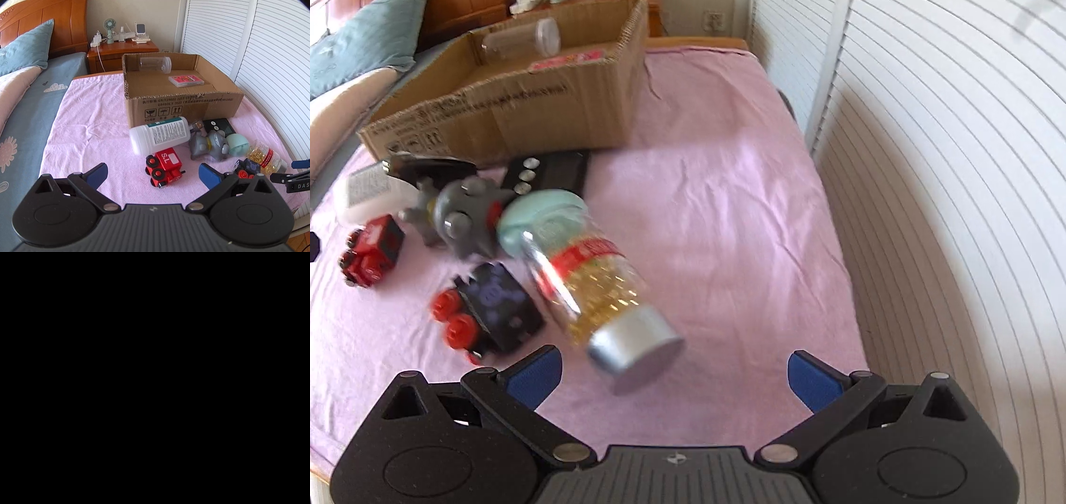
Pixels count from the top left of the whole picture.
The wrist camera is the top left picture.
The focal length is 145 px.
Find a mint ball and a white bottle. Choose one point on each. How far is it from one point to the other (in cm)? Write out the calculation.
Mint ball: at (237, 144), depth: about 24.0 cm
White bottle: at (158, 135), depth: about 19.9 cm
Difference in the image plane: about 15.3 cm
Depth difference = 24.0 - 19.9 = 4.1 cm
Distance = sqrt(difference in the image plane^2 + depth difference^2) = sqrt(15.3^2 + 4.1^2) = 15.8 cm
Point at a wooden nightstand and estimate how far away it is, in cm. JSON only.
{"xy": [124, 48], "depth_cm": 81.9}
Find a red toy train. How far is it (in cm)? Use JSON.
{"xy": [164, 169], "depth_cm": 19.6}
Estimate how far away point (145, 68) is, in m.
0.40
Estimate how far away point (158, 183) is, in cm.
19.0
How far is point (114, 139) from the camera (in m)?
0.26
